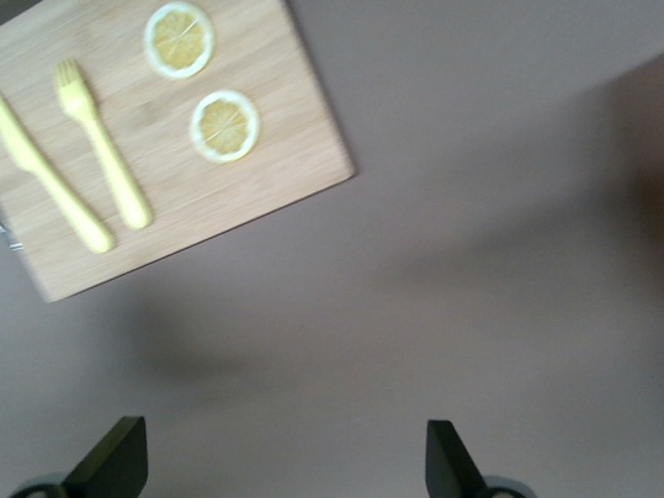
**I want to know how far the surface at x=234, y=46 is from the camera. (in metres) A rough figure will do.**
0.40 m

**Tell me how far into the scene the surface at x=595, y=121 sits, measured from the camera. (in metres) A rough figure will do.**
0.39 m

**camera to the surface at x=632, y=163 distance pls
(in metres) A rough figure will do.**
0.40 m

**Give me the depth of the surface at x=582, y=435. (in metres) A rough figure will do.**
0.46 m

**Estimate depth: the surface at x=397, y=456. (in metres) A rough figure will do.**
0.49 m

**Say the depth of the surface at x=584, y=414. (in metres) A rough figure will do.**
0.46 m

